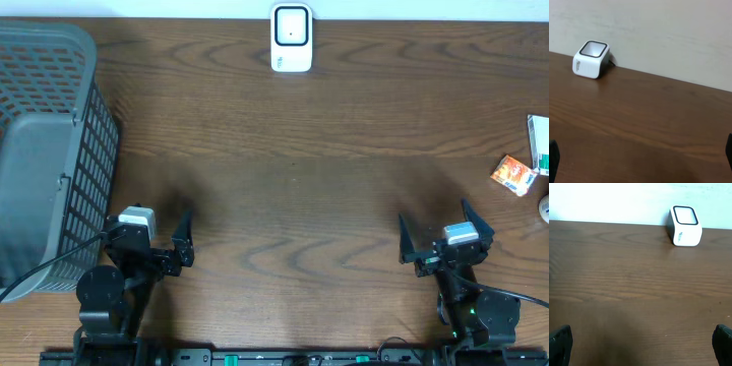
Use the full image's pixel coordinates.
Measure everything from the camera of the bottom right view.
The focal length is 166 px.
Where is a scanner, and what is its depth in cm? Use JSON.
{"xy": [685, 226], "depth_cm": 48.4}
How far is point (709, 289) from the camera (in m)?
0.390
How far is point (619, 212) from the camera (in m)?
0.567
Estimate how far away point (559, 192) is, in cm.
50.3
